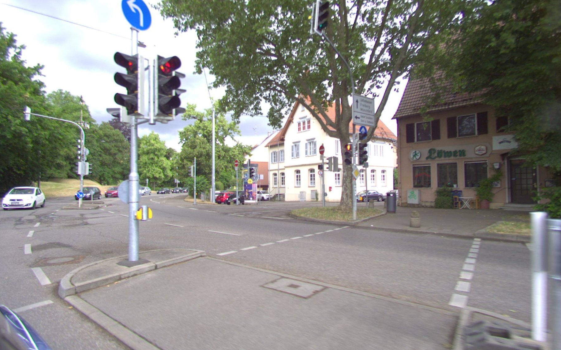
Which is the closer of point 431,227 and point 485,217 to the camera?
point 431,227

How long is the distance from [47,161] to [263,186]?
1225 inches

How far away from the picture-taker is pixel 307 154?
38324mm

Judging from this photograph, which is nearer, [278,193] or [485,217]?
[485,217]

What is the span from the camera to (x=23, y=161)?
34574mm

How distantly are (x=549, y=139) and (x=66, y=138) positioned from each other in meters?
38.6

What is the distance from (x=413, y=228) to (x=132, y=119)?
10.4 m

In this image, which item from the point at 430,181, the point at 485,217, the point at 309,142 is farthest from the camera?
the point at 309,142

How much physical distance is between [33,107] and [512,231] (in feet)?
120

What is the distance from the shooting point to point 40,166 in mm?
36636

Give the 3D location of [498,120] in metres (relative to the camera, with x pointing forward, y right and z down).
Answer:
(18.74, 12.89, -3.14)

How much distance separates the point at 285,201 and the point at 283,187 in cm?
539

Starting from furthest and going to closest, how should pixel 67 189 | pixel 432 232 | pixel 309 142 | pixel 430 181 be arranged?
pixel 67 189 > pixel 309 142 > pixel 430 181 > pixel 432 232

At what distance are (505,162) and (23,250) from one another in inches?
890

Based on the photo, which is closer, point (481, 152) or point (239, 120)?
point (481, 152)

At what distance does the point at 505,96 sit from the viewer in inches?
537

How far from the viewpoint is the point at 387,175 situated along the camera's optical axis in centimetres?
4262

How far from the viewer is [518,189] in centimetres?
1856

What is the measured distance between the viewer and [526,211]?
57.3ft

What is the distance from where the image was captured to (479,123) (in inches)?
768

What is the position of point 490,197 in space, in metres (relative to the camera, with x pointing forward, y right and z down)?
(18.77, 12.44, 1.31)

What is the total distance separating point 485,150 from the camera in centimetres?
1917

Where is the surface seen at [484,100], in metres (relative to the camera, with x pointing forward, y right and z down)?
(16.26, 10.43, -3.73)
